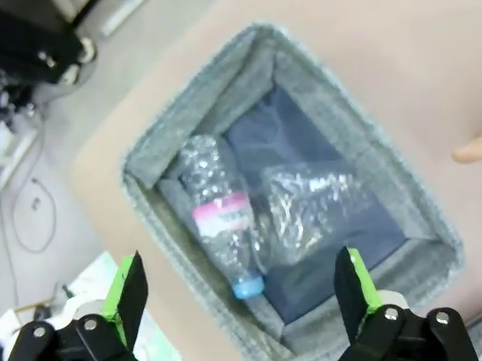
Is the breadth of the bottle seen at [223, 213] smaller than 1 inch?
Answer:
No.
